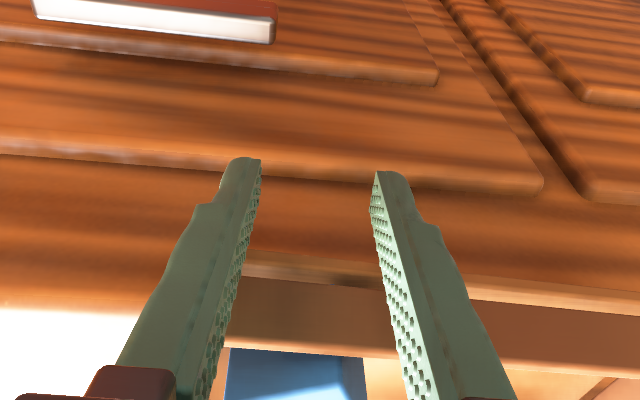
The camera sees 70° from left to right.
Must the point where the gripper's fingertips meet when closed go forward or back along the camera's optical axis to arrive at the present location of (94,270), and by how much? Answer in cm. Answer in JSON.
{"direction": "forward", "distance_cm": 4.9}

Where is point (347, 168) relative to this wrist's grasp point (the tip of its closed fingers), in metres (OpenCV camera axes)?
(0.019, -0.014, 0.121)

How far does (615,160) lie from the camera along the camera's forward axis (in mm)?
330

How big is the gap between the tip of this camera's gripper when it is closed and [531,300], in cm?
10.8

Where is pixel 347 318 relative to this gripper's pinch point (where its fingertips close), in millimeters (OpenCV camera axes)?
(11, 48, -4)

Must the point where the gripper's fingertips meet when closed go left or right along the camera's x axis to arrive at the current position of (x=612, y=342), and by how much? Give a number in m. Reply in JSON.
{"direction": "right", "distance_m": 0.116}

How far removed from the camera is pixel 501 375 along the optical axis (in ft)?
0.27

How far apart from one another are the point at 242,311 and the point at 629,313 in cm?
17.3

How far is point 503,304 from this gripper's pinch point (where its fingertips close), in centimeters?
9.0

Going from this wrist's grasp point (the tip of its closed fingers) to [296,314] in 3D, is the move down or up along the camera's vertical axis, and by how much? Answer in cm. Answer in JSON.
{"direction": "down", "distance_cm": 4.6}

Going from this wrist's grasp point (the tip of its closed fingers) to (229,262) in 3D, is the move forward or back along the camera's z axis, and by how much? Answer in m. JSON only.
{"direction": "back", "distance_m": 0.062}

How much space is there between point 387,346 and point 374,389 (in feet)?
0.33

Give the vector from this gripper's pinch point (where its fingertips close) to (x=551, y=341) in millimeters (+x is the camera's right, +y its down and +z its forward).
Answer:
(90, 60, 6)

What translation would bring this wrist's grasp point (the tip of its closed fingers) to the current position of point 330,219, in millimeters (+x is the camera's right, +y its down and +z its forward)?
(7, 17, 98)

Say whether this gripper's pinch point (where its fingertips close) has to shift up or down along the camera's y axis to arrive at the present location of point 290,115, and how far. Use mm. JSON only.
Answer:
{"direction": "up", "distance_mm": 54}

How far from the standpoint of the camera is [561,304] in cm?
19.9

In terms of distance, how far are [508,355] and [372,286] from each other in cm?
5.6

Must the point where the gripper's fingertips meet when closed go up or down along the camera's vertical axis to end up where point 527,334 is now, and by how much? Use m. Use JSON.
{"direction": "down", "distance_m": 0.057}

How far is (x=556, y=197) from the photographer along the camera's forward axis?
0.31 metres

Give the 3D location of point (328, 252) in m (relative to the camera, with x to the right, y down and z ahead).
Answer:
(0.005, 0.028, 0.246)
